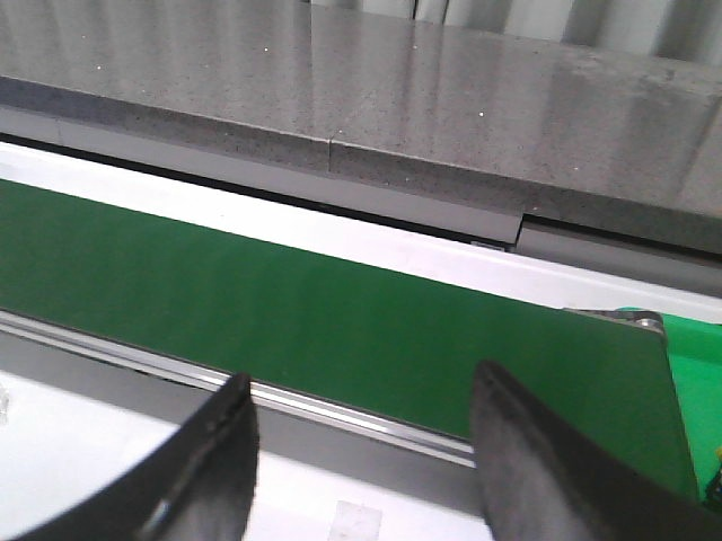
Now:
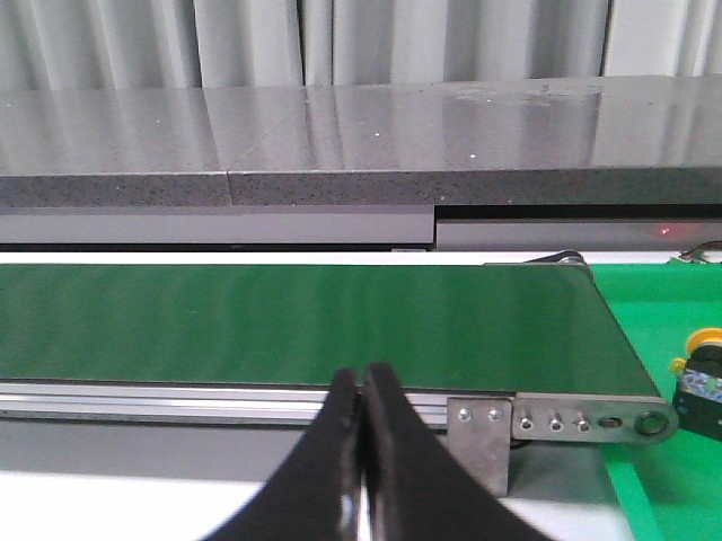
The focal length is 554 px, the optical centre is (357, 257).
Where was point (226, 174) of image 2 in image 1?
[329, 142]
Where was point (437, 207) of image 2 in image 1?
[526, 215]
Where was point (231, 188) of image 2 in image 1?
[331, 156]
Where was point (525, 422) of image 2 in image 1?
hidden
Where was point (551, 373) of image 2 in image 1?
hidden
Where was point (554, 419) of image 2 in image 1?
hidden
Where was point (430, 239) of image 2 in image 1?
[511, 239]
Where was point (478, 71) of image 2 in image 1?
[603, 33]
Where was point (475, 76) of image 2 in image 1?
[598, 39]
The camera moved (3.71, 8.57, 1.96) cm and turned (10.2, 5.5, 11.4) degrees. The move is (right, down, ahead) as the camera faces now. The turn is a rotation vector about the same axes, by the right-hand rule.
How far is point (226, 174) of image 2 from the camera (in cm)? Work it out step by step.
Match in image 1: (329, 142)
Lens distortion: small
Corrected for the turn = (329, 142) rotated by (-10.2, -5.5, -11.4) degrees = (264, 254)
Parallax in y = 254 − 174 = 80 px
Pixels from centre = 254 − 257 = -3 px
Depth = (focal length × move down − pixels from centre × move ahead) ÷ parallax = (554 × 8.57 − (-3) × 1.96) ÷ 80 = (4747.78 − (-5.88)) ÷ 80 = 4753.66 ÷ 80 = 59.4 cm
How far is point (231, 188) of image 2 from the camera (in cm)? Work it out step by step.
Match in image 1: (331, 156)
Lens distortion: small
Corrected for the turn = (331, 156) rotated by (-10.2, -5.5, -11.4) degrees = (269, 267)
Parallax in y = 267 − 188 = 79 px
Pixels from centre = 267 − 257 = 10 px
Depth = (focal length × move down − pixels from centre × move ahead) ÷ parallax = (554 × 8.57 − 10 × 1.96) ÷ 79 = (4747.78 − 19.6) ÷ 79 = 4728.18 ÷ 79 = 59.9 cm
